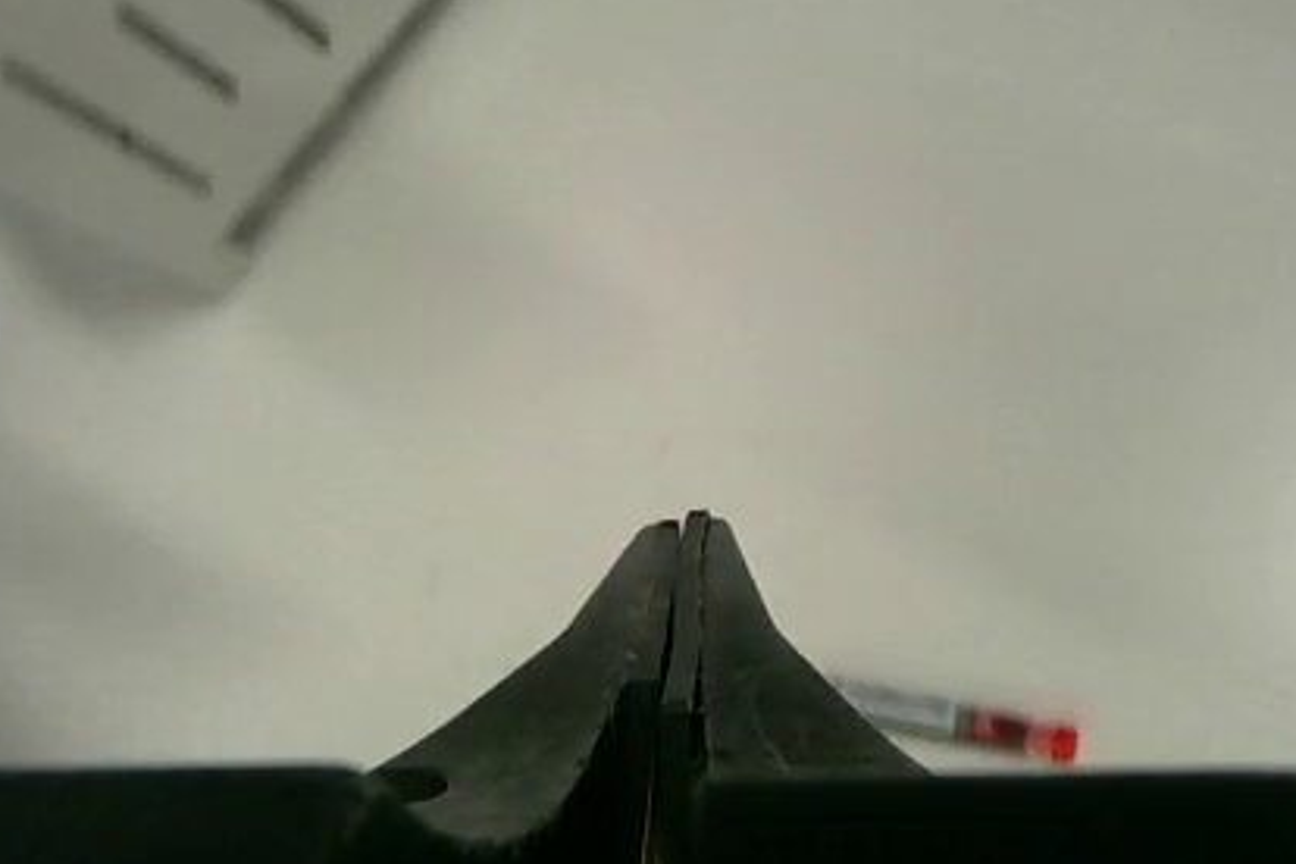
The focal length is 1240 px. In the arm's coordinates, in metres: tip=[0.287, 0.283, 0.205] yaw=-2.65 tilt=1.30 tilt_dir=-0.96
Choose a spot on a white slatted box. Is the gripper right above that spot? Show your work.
White slatted box: at (136, 57)
Spot straight below the gripper: (993, 727)
Error right in the image ≈ -0.213 m
Error up in the image ≈ 0.190 m
Image right, in the arm's axes = (cos(yaw), sin(yaw)) = (cos(-2.65), sin(-2.65)) = (-0.882, -0.472)
Image up, in the arm's axes = (-sin(yaw), cos(yaw)) = (0.472, -0.882)
Move = error right · image right + error up · image up = -0.213 · (-0.882, -0.472) + 0.190 · (0.472, -0.882) = (0.278, -0.067) m
Goal = tip + move = (0.287, 0.283) + (0.278, -0.067) = (0.565, 0.216) m
Length of the move = √(0.278² + (-0.067)²) = 0.286 m
Lined up (within 0.02 m)? 0.286 ≥ 0.02, so no
